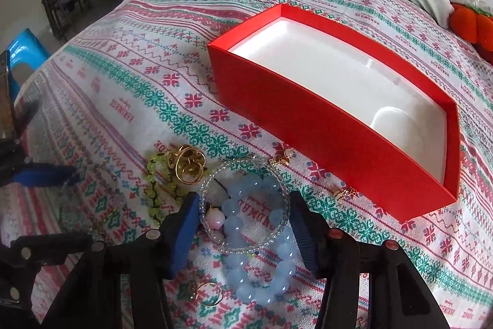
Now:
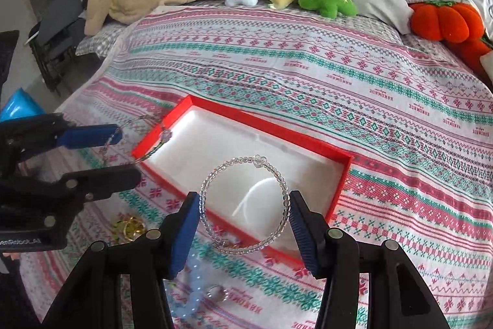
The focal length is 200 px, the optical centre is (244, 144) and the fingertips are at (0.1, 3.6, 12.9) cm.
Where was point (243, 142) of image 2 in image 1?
[354, 63]
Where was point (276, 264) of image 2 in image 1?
[385, 216]
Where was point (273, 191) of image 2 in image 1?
[397, 119]
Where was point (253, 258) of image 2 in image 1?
[363, 206]
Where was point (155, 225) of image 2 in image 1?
[222, 159]
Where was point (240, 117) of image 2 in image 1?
[350, 36]
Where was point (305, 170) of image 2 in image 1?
[418, 108]
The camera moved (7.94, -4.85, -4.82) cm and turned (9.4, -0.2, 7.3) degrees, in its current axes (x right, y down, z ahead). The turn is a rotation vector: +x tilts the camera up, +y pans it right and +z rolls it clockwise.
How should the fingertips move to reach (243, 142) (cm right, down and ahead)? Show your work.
Same point in image 1: (354, 63)
Lens distortion: too large to triangulate
Estimated depth ~ 18.5 cm
Right of the camera = (x - centre x) * depth / focal length = (243 - 244) * 18.5 / 200 = -0.1 cm
Down from the camera = (y - centre y) * depth / focal length = (142 - 144) * 18.5 / 200 = -0.2 cm
Offset = (right, down, depth) - fingertips = (-0.1, -0.2, 18.5) - (0.1, 3.6, 12.9) = (-0.2, -3.8, 5.6) cm
Between the fingers? no
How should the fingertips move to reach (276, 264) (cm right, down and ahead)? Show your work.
Same point in image 1: (385, 216)
Lens distortion: too large to triangulate
Estimated depth ~ 14.8 cm
Right of the camera ~ 2.8 cm
Down from the camera ~ 10.3 cm
Offset = (right, down, depth) - fingertips = (2.8, 10.3, 14.8) - (0.1, 3.6, 12.9) = (2.7, 6.7, 1.9) cm
Between the fingers? no
